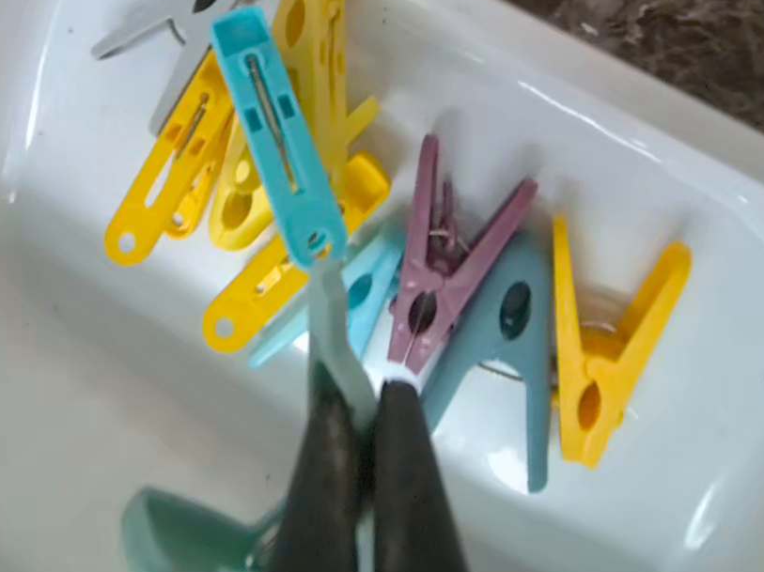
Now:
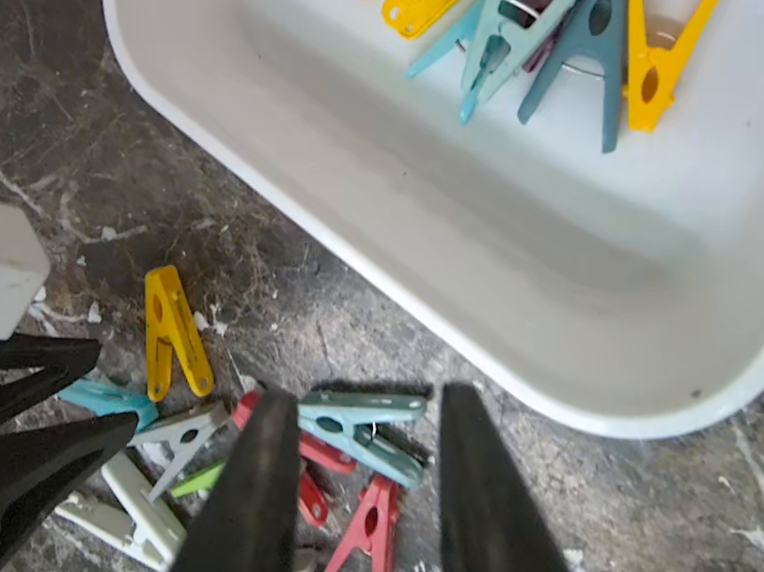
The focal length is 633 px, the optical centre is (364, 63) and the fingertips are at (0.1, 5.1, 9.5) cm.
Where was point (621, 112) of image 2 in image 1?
[551, 437]
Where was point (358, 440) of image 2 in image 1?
out of view
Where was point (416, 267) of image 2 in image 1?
out of view
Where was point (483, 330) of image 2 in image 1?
out of view
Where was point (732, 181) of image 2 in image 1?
[706, 503]
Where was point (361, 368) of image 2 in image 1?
out of view
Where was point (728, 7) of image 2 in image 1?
[691, 288]
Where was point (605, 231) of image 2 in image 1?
[542, 561]
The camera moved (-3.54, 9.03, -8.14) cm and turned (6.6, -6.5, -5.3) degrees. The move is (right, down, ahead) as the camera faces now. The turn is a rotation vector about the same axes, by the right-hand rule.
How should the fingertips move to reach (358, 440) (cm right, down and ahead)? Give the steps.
Same point in image 1: out of view, so can't triangulate
Depth by eye ≈ 25.7 cm
Right of the camera ≈ -0.3 cm
Down from the camera ≈ 14.3 cm
From the fingertips = (right, down, depth) − fingertips = (-0.3, 14.3, 25.7) − (0.1, 5.1, 9.5) = (-0.4, 9.2, 16.2) cm
Would the fingertips close on that exact spot? no
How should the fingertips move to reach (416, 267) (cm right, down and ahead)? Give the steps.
Same point in image 1: out of view, so can't triangulate
Depth by eye ≈ 20.5 cm
Right of the camera ≈ 1.7 cm
Down from the camera ≈ 6.2 cm
From the fingertips = (right, down, depth) − fingertips = (1.7, 6.2, 20.5) − (0.1, 5.1, 9.5) = (1.6, 1.1, 11.0) cm
Would the fingertips close on that exact spot? no
